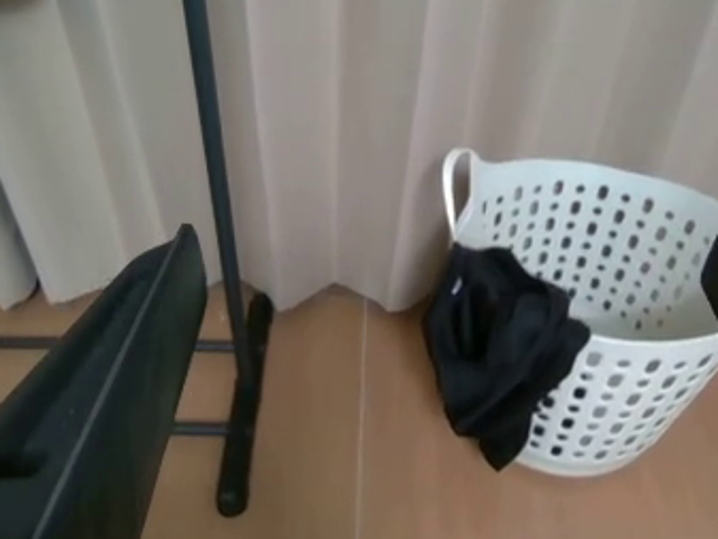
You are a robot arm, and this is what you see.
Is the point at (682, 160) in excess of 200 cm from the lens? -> no
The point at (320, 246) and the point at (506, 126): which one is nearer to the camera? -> the point at (506, 126)
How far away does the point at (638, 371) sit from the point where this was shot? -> about 81.5 cm
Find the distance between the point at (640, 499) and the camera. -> about 100.0 cm
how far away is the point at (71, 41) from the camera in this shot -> about 97.0 cm
